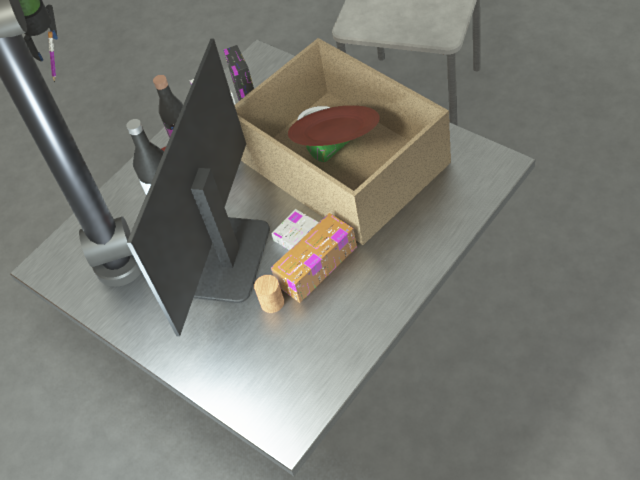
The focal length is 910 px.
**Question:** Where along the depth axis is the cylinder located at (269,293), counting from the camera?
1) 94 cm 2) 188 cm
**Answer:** 2)

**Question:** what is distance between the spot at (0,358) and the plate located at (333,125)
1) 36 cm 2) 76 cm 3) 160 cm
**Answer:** 3)

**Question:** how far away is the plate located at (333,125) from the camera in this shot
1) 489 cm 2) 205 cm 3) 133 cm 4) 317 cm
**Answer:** 2)

